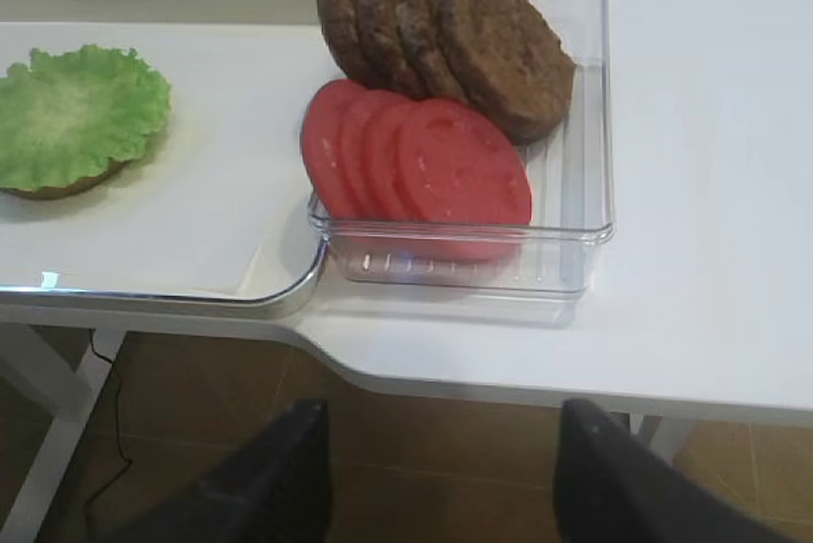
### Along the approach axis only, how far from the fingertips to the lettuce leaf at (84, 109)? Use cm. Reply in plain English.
The fingertips would draw even with the lettuce leaf at (84, 109) after a forward move of 30.1 centimeters.

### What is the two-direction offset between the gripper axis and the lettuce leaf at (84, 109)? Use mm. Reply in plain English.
The in-plane displacement from the gripper axis to the lettuce leaf at (84, 109) amounts to 204 millimeters to the left and 32 millimeters up.

